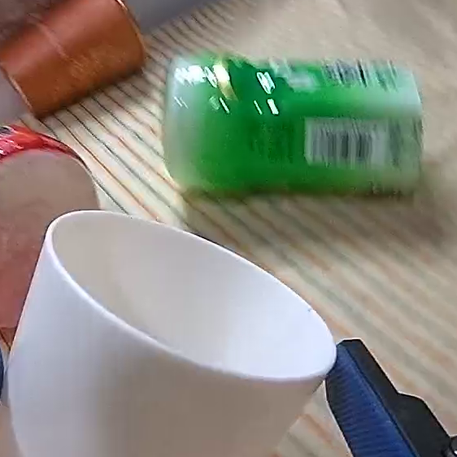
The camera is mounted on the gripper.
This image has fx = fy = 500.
Question: In a Ken Burns effect going from the white cup at pixel (x=141, y=415) to the green bottle at pixel (x=296, y=126), does the view drift left or right?
Answer: right

Question: With two side-by-side cameras at this spot, which would have the smaller pixel offset between views: the white cup at pixel (x=141, y=415) or the orange cup at pixel (x=72, y=49)?
Answer: the orange cup

Question: Someone behind the camera is looking at the orange cup at pixel (x=72, y=49). Which way should they turn their head to see the white cup at pixel (x=141, y=415), right or left?
Answer: right

Question: If I want a cropped picture showing the orange cup at pixel (x=72, y=49) without the green bottle at pixel (x=296, y=126), should I cut from the right or left side?
Answer: right

Question: To bring the camera into contact with one of the orange cup at pixel (x=72, y=49) or the white cup at pixel (x=141, y=415), which needs less travel?
Answer: the white cup

Question: Which is nearer to bumping into the top border of the picture: the white cup at pixel (x=141, y=415) or the orange cup at pixel (x=72, y=49)?
Answer: the orange cup

